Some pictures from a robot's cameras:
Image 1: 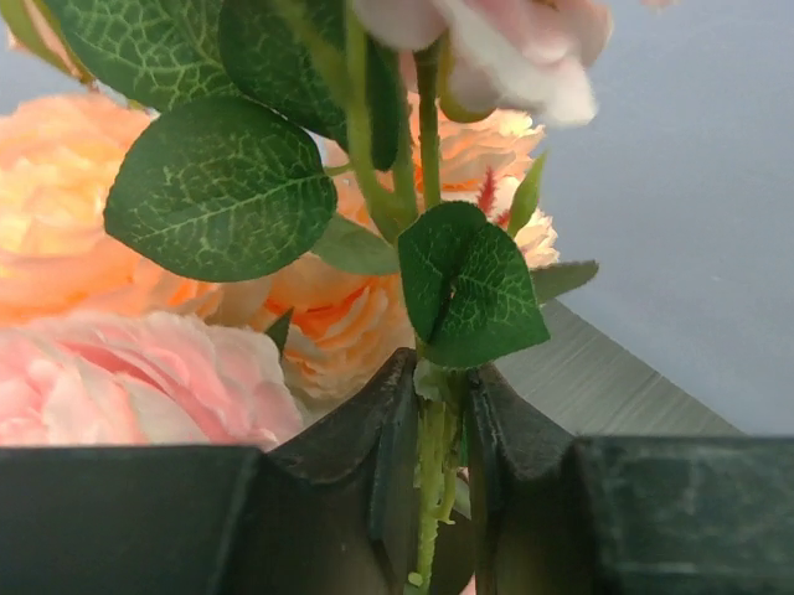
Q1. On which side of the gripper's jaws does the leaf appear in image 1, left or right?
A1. Left.

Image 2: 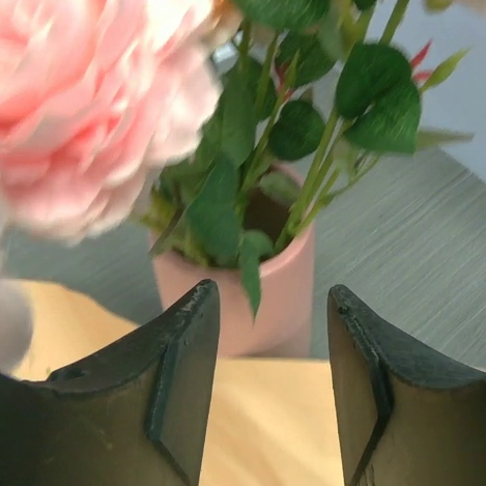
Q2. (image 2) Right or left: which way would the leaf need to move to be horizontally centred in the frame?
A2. Left.

